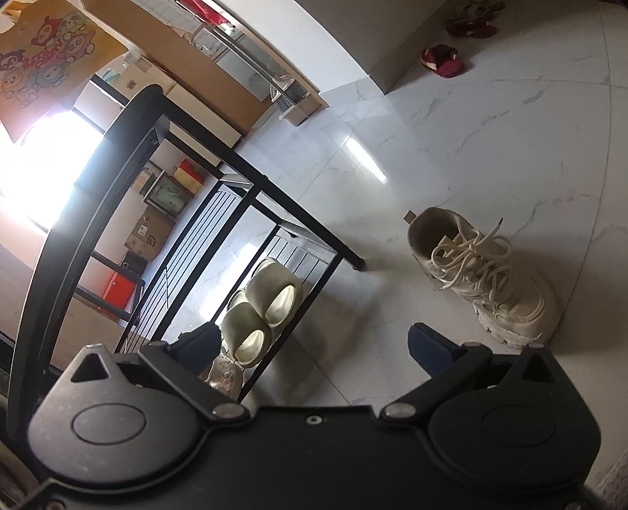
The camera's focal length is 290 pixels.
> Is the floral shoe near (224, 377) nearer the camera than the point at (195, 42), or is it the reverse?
The floral shoe near (224, 377).
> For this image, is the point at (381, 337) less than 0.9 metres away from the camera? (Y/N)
Y
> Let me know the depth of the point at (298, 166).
I'd say 109.0 centimetres.
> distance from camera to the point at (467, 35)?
It's 75.5 centimetres away.
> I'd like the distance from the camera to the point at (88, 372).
6.5 centimetres from the camera.
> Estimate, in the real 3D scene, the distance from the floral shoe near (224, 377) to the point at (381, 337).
Straight line: 30.5 centimetres.
